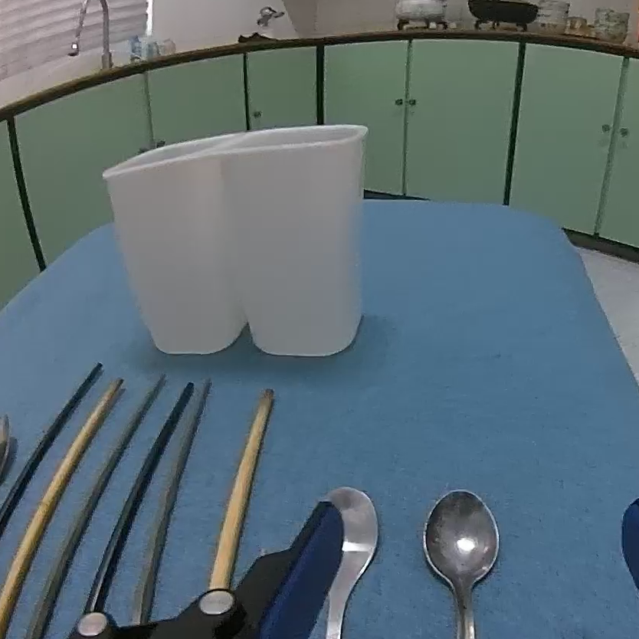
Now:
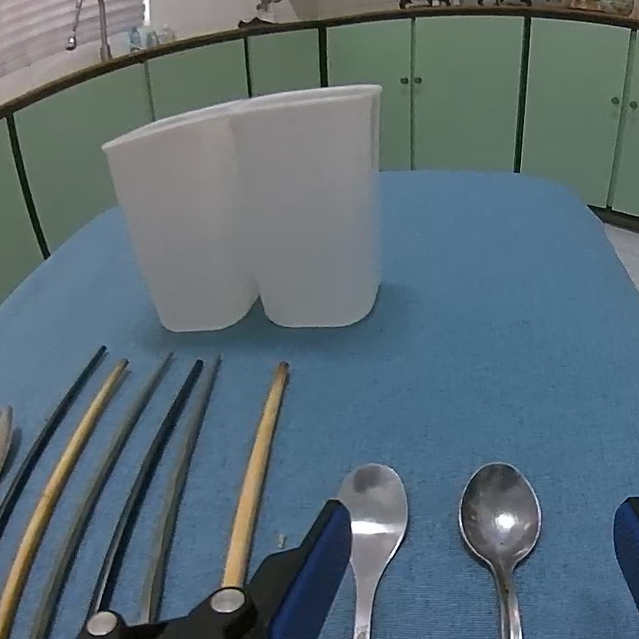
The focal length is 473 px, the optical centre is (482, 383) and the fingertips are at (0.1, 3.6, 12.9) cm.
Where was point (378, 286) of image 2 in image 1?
[359, 318]
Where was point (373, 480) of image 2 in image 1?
[346, 502]
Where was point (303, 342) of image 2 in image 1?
[287, 370]
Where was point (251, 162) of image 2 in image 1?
[241, 199]
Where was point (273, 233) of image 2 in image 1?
[262, 266]
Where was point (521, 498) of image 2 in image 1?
[481, 523]
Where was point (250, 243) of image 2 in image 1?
[240, 274]
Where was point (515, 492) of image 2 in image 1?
[476, 517]
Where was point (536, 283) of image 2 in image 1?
[509, 317]
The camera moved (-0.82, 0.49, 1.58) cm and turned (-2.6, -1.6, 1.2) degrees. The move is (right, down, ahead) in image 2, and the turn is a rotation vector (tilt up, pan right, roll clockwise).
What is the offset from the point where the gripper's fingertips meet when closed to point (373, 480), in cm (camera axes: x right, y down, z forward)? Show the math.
In image 1: (346, 502)
Lens distortion: small
With the camera's turn undone = (346, 502) rotated by (2.6, 1.6, -1.2) degrees = (364, 481)
Parallax in x = 364 − 373 = -9 px, too small to triangulate
Estimated depth ≈ 16.7 cm
Right of the camera ≈ -4.0 cm
Down from the camera ≈ 3.5 cm
Offset = (right, down, depth) − fingertips = (-4.0, 3.5, 16.7) − (0.1, 3.6, 12.9) = (-4.1, -0.1, 3.8) cm
If I closed now, would that point be between the fingertips? no
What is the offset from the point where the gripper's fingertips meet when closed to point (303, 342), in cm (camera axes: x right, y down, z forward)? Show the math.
In image 1: (287, 370)
Lens distortion: too large to triangulate
Estimated depth ≈ 23.6 cm
Right of the camera ≈ -9.4 cm
Down from the camera ≈ -2.2 cm
Offset = (right, down, depth) − fingertips = (-9.4, -2.2, 23.6) − (0.1, 3.6, 12.9) = (-9.5, -5.8, 10.7) cm
If I closed now, would that point be between the fingertips? no
